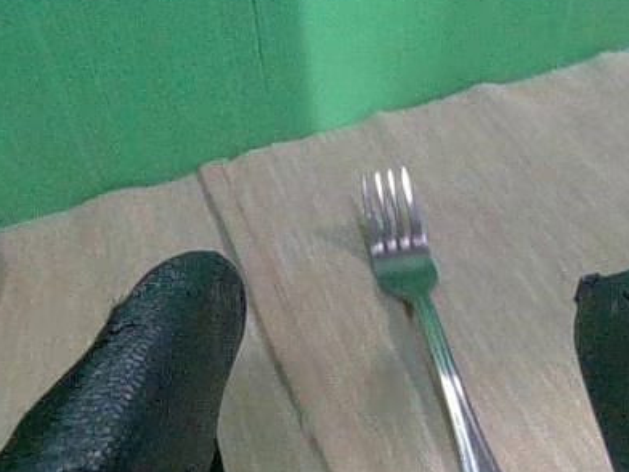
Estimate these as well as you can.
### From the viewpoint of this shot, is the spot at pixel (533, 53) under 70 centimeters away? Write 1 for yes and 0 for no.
1

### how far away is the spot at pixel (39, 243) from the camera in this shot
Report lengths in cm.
about 32.8 centimeters

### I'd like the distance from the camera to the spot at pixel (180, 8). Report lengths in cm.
about 29.5 centimeters

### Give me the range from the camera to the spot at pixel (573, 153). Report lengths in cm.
about 33.4 centimeters

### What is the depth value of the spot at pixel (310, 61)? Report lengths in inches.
about 13.1 inches

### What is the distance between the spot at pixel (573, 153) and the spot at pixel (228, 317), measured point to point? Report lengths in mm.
about 287 millimeters

